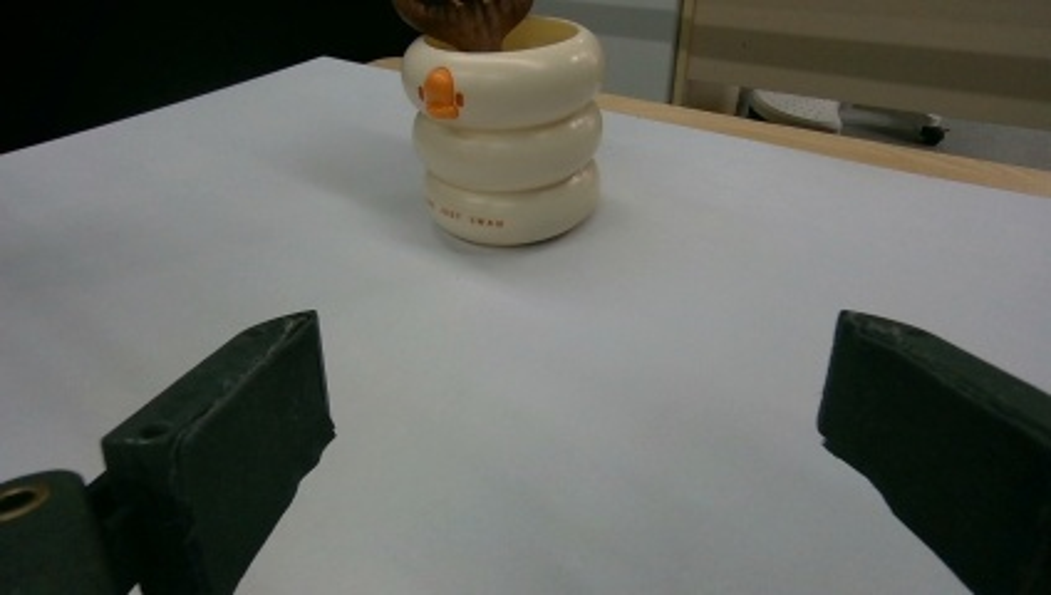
Width-wise, the cream cup at pixel (506, 130) comes in at 10 cm.
Between the counter at pixel (695, 410) and the cream cup at pixel (506, 130), the one lying at greater depth is the cream cup.
